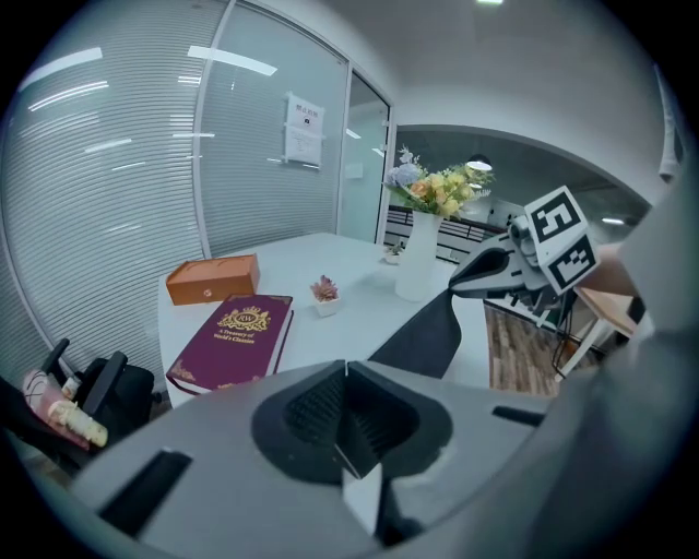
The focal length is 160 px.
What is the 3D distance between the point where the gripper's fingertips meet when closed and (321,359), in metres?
0.18

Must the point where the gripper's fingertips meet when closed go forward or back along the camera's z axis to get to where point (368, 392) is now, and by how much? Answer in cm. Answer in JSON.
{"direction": "back", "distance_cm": 3.1}

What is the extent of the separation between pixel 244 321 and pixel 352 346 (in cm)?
20.3

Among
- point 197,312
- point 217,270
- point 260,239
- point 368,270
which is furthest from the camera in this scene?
point 260,239

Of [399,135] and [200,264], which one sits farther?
[399,135]

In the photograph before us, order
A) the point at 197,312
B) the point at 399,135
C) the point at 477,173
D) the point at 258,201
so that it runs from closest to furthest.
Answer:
the point at 477,173, the point at 197,312, the point at 258,201, the point at 399,135

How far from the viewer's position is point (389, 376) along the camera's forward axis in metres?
0.08

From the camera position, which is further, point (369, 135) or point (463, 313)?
point (369, 135)

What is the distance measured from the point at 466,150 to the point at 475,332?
4.26 meters

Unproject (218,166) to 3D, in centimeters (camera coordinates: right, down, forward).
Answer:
(-67.3, -59.0, 62.7)

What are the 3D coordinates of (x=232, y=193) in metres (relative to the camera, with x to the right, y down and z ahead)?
(-0.645, -0.476, 0.745)

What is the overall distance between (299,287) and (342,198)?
125.1 cm

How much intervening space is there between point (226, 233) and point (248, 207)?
198 millimetres

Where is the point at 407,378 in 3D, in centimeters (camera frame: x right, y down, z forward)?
(3.2, 5.3, 7.8)

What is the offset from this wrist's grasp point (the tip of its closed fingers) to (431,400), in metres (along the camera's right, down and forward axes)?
(0.028, -0.002, -0.053)

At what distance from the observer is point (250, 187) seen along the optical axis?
2.677 ft

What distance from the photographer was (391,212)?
8.221 feet

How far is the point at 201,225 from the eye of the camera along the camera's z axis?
2.130ft

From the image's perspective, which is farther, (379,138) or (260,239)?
(379,138)

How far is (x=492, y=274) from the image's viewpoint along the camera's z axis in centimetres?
17.4

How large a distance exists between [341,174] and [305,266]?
3.801ft

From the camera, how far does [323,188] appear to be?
125.8 centimetres

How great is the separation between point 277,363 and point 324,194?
4.439 feet

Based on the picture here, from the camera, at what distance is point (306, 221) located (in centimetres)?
124.2

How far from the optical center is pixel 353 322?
355 mm

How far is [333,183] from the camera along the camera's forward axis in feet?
4.34

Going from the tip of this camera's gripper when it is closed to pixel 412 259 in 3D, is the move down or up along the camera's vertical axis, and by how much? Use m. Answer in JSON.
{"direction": "up", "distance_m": 0.105}
